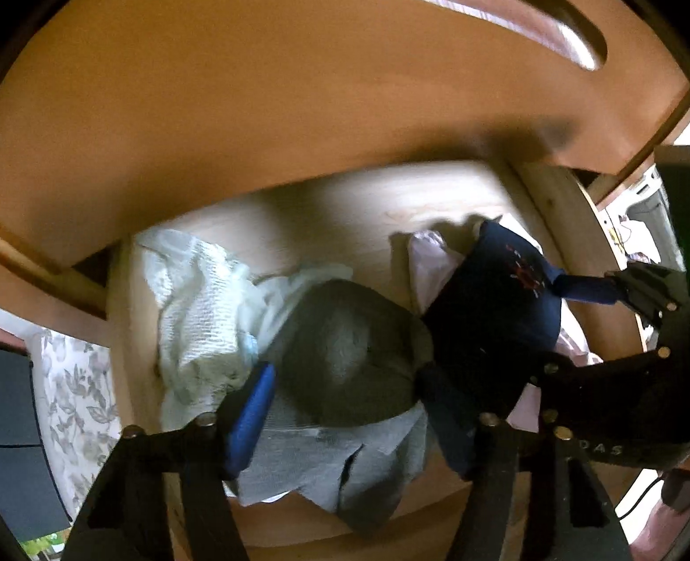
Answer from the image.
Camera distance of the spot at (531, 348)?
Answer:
About 5.2 inches from the camera.
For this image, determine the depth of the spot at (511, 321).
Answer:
I'd estimate 5.7 inches.
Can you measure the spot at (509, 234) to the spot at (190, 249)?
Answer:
approx 8.1 inches
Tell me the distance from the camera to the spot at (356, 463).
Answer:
It's about 4.7 inches away.
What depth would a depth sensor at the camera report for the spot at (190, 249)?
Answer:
The depth is 5.0 inches.
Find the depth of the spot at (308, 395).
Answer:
Looks like 4.7 inches.
